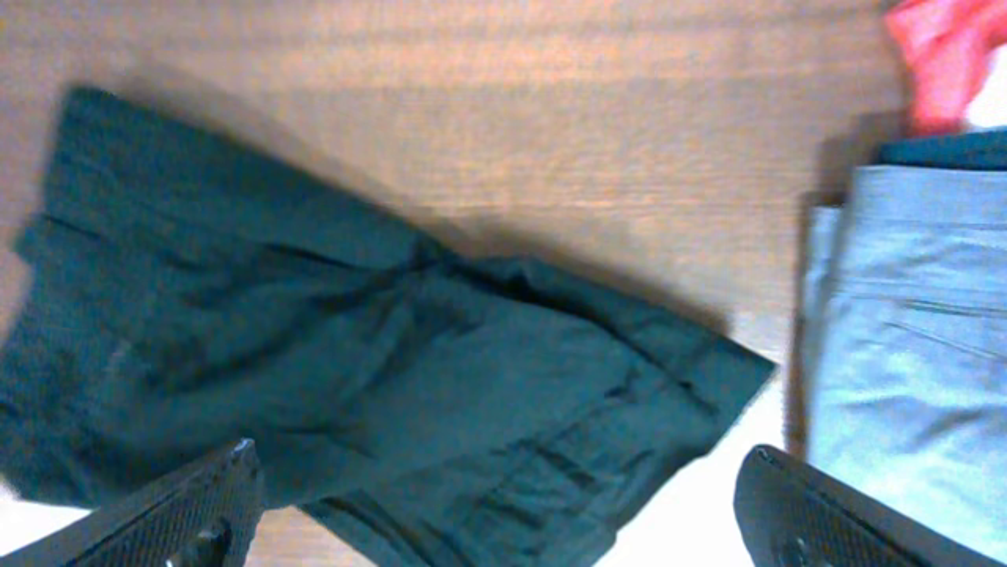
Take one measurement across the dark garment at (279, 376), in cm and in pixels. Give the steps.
True size ≈ 50.3 cm
Edge pixels: (33, 283), (635, 512)
Size in the image = √((635 - 33)² + (512 - 283)²) = 644 px
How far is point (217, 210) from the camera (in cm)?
39.1
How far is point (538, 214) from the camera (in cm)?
39.5
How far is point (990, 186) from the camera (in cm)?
34.5
